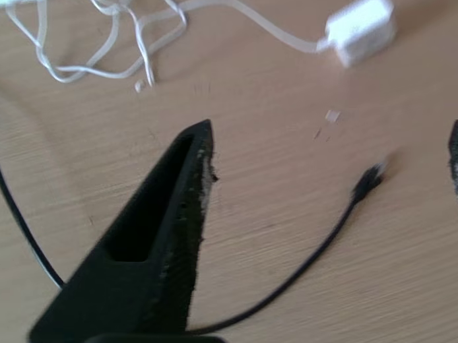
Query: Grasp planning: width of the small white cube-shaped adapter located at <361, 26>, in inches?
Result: 2.4in wide.
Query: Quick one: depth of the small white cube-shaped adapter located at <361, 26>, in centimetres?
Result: The depth is 38.4cm.
